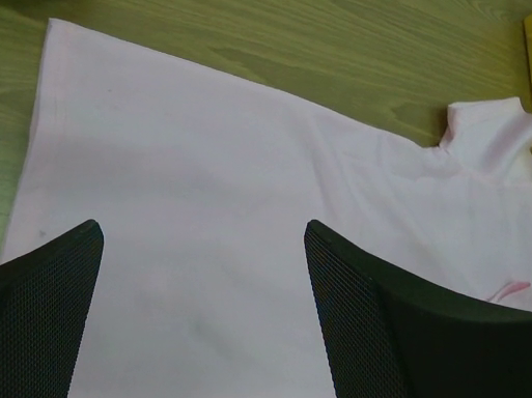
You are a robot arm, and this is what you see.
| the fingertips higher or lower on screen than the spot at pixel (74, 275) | higher |
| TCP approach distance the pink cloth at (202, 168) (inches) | 4.6 |
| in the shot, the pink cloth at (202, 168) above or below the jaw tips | above |
